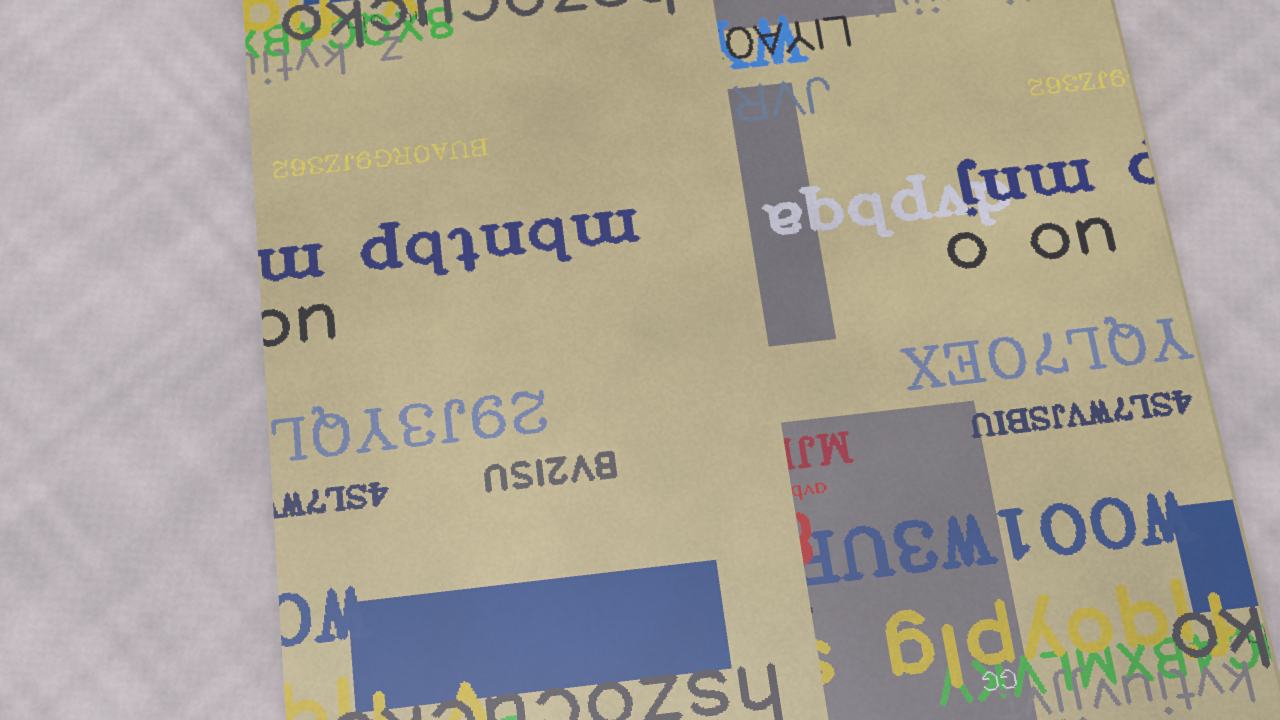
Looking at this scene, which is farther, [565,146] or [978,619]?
[565,146]

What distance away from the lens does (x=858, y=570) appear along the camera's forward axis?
43.4 centimetres

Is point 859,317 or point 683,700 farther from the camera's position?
point 859,317

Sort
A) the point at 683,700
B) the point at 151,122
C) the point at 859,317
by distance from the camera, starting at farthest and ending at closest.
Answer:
the point at 151,122, the point at 859,317, the point at 683,700

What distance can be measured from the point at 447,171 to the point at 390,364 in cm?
4.2

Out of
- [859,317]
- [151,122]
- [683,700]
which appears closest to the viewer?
[683,700]

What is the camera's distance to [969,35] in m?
0.483

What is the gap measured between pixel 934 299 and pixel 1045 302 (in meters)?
0.020

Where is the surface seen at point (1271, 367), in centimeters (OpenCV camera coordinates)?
(12.0, 0.1, 47.1)

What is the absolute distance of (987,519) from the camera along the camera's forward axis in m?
0.438

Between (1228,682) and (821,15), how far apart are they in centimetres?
15.2

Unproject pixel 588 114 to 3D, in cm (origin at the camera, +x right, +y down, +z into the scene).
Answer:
(-1.0, -4.7, 47.6)

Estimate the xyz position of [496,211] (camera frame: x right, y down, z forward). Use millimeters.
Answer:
(-27, -28, 467)

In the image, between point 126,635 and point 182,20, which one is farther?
point 182,20

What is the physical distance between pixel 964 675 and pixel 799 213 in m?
0.095

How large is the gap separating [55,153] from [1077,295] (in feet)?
0.668

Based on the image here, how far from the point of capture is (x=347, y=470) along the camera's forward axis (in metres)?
0.444

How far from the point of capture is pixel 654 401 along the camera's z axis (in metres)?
0.449

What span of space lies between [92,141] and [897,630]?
0.627 feet

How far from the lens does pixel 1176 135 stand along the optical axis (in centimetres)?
49.4

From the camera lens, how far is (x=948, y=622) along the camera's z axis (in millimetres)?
430

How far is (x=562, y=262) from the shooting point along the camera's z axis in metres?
0.462

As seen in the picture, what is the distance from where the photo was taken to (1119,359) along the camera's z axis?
45.2 cm
